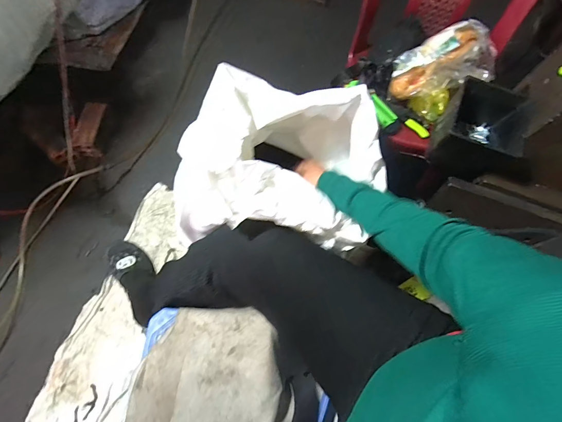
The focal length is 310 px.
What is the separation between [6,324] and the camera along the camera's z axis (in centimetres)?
80.7

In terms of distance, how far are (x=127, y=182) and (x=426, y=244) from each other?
0.917 m

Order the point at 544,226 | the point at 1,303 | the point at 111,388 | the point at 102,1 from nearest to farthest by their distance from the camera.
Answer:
1. the point at 544,226
2. the point at 111,388
3. the point at 1,303
4. the point at 102,1

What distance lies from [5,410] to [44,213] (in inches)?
19.83

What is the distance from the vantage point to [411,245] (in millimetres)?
393

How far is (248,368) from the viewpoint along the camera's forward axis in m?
0.540

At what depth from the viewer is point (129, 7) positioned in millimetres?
1280

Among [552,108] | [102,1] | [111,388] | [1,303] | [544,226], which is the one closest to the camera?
[552,108]

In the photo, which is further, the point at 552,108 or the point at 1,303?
the point at 1,303

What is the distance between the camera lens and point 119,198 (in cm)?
94.9

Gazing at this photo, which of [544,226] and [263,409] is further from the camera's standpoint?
[544,226]

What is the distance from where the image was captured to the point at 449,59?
594mm

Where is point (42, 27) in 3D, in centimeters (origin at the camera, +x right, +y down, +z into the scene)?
(-64.6, -49.7, 82.7)

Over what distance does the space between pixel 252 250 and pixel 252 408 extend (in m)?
0.277

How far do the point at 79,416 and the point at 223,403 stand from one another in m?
0.451

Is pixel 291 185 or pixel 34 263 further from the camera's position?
pixel 34 263

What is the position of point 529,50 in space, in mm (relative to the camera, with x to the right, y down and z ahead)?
(600, -387, 738)

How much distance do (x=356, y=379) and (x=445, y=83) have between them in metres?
0.572

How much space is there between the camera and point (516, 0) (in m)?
0.648

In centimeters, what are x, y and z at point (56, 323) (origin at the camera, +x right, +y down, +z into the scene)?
(-61.2, 30.8, 83.2)

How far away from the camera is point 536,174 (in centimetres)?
58.3

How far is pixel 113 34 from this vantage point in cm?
124.6

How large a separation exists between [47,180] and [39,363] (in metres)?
0.569
